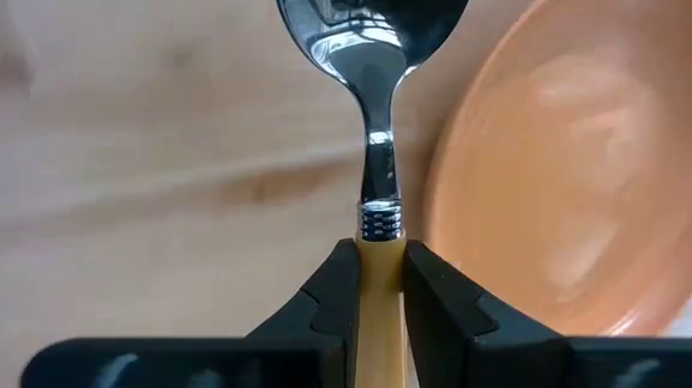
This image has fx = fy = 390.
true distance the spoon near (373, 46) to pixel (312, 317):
5.8 cm
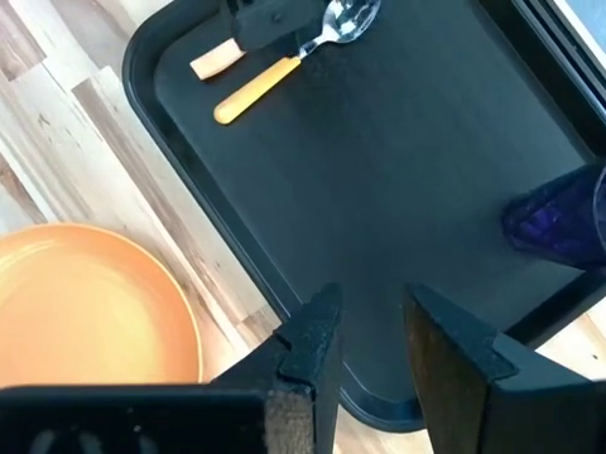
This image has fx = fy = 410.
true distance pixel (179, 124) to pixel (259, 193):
10.3 cm
